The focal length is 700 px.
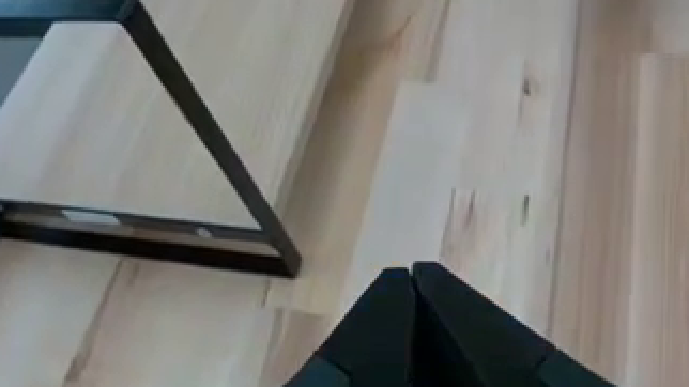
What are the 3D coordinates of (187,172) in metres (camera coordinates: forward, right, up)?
(0.350, -0.080, 0.011)

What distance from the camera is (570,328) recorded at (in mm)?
307

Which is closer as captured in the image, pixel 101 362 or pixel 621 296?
pixel 621 296

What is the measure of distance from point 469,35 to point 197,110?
0.22 m

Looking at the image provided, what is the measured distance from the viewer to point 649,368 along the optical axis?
0.29 metres

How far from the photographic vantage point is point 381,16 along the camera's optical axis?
44.3 cm

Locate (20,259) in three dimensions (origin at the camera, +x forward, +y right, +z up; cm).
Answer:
(40.5, -19.0, -3.9)

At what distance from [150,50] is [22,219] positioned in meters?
0.24

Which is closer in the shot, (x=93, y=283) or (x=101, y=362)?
(x=101, y=362)

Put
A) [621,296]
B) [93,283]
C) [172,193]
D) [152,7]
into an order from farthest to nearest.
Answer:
[152,7], [93,283], [172,193], [621,296]

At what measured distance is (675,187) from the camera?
0.33 m

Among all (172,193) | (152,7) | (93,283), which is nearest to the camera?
(172,193)

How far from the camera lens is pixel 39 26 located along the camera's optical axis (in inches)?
8.78

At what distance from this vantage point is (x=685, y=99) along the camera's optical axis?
0.36 meters

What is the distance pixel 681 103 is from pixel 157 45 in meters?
0.27

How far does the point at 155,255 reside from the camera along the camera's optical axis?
38.3 centimetres

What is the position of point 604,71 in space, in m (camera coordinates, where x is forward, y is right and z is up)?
(0.377, 0.142, 0.067)

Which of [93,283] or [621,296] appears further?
[93,283]

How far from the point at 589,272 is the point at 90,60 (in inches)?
12.00

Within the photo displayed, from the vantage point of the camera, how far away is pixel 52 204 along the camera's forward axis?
35.9cm

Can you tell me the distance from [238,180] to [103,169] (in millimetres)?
113

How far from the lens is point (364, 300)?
91 mm

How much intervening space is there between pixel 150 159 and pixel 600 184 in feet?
0.75
